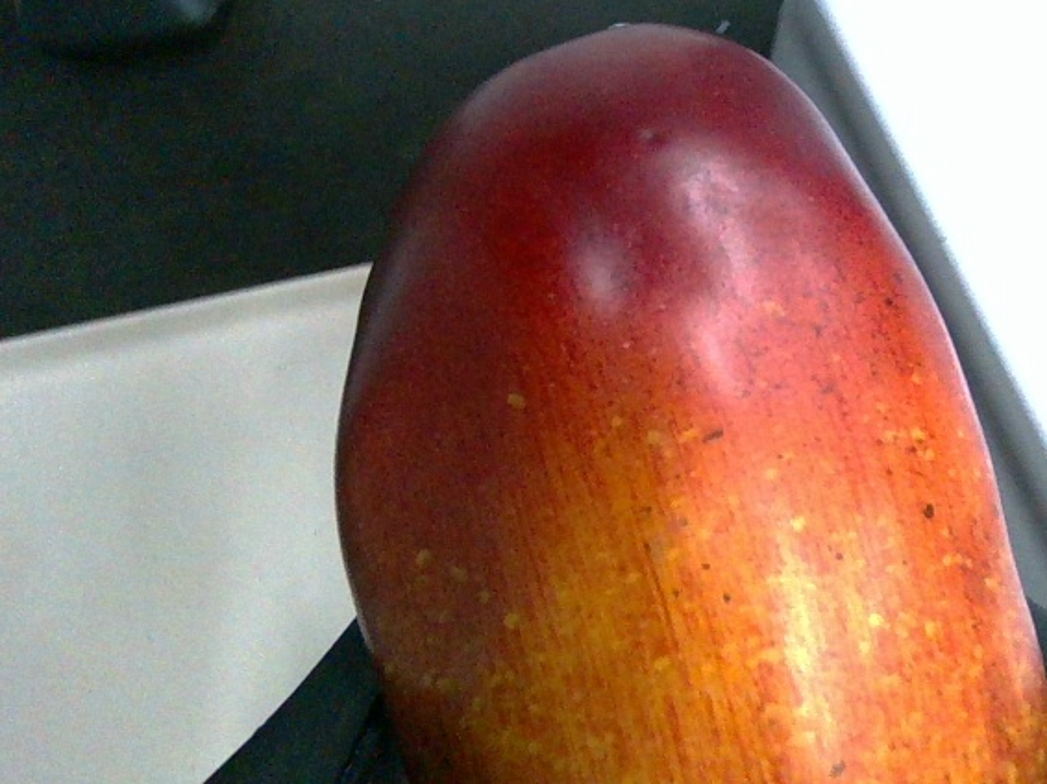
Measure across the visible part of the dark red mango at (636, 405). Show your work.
Physical size ≈ 5.8 cm
Opposite edges: (343, 405), (970, 405)
Apparent size = 970 - 343 = 627 px
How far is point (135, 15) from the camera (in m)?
0.336
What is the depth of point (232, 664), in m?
0.221
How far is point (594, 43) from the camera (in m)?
0.080
